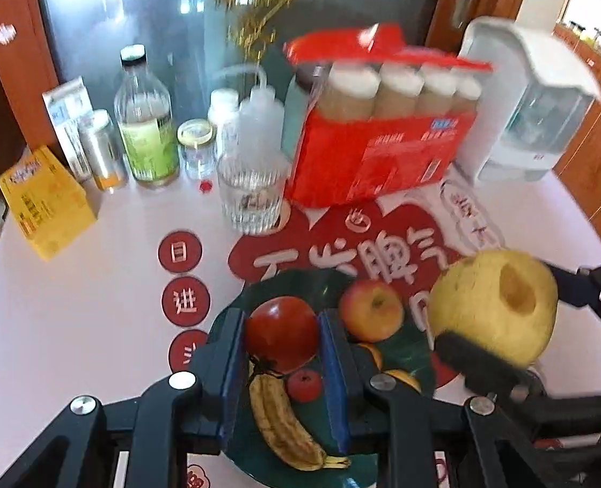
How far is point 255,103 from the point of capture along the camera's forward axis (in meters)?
0.392

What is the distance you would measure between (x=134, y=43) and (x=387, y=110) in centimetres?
35.4

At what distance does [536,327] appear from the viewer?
0.119 m

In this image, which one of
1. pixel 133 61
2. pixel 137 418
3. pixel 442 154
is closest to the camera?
pixel 137 418

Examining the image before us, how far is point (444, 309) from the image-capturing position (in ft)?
0.458

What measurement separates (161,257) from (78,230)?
0.430 feet

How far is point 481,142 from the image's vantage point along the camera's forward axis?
0.471 m

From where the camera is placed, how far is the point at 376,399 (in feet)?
0.239

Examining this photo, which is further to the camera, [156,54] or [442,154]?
[442,154]

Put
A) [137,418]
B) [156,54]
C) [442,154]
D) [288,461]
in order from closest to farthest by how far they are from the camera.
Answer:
[137,418] → [288,461] → [156,54] → [442,154]

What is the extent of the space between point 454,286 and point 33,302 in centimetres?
43.9

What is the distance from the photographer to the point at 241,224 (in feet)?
1.339

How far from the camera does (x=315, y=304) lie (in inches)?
13.97

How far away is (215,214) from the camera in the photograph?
428 mm

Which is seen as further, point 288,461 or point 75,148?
point 75,148

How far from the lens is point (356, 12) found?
0.414m

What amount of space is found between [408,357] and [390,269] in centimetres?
12.3

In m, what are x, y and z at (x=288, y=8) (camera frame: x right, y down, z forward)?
(-0.011, -0.336, 0.384)

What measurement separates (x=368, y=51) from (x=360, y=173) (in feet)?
0.505

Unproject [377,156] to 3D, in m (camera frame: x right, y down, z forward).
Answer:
(0.096, -0.107, 0.392)

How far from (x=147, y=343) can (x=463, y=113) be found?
0.490 m

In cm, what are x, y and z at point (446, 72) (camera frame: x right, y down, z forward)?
(19.6, -22.1, 36.0)

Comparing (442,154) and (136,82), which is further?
(442,154)
